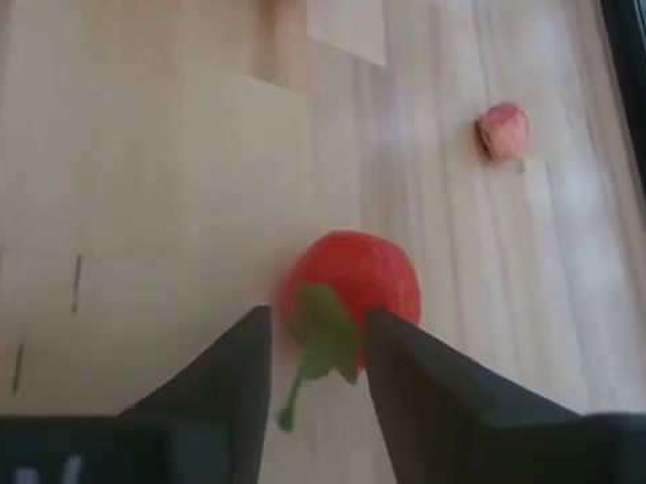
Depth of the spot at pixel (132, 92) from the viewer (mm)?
Estimated at 119 mm.
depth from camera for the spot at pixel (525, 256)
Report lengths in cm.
Maybe 22.3 cm.
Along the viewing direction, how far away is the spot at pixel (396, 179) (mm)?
Approximately 178 mm.
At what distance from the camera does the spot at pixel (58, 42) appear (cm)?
11.0 cm.
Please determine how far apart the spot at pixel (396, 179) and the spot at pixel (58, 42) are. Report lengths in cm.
Just about 12.4 cm.
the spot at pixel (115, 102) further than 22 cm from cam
no
